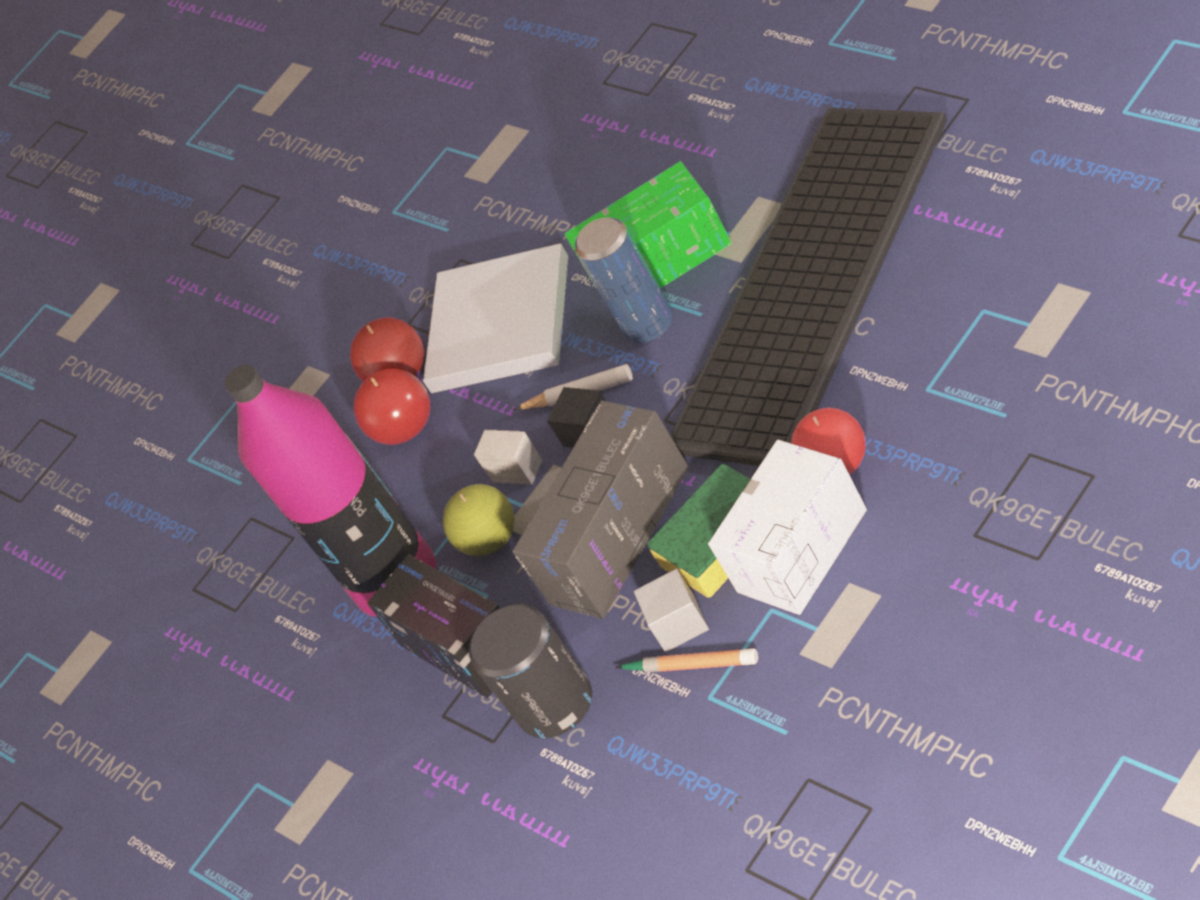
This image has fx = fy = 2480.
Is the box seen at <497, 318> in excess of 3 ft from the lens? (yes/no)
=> Yes
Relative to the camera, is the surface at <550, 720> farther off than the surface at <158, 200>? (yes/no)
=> No
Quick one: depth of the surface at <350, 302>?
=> 9 ft
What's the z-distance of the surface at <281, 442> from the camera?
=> 7 ft
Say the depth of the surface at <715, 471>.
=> 7 ft
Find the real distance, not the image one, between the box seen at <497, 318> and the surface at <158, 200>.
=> 2 ft
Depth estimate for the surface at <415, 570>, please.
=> 7 ft
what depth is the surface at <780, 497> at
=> 7 ft
